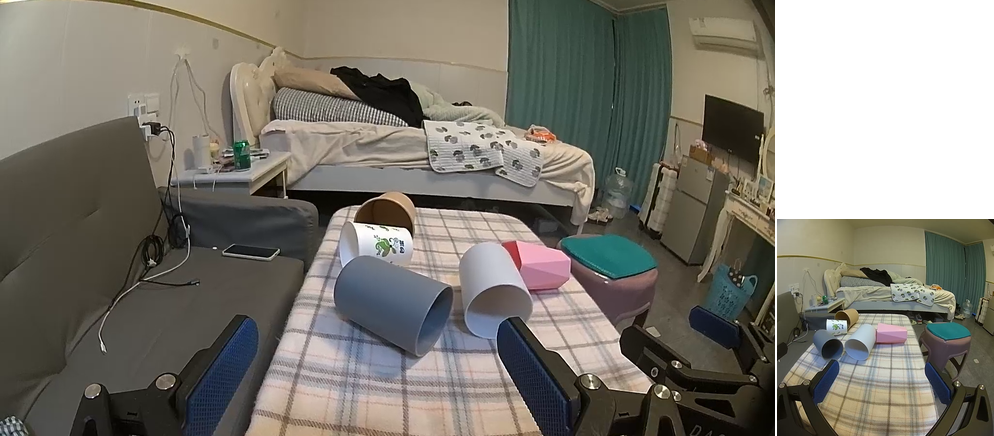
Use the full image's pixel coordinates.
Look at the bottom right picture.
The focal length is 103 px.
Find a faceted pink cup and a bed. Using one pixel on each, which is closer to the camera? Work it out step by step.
Faceted pink cup: at (891, 333), depth ≈ 31.7 cm
Bed: at (889, 295), depth ≈ 145.8 cm
Depths: 31.7 < 145.8
Closer: faceted pink cup
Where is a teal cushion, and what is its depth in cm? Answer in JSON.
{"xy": [947, 336], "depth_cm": 46.2}
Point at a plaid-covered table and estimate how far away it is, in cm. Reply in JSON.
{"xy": [882, 386], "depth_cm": 20.3}
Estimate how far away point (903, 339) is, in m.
0.33
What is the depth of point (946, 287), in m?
2.58
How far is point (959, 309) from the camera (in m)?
2.54
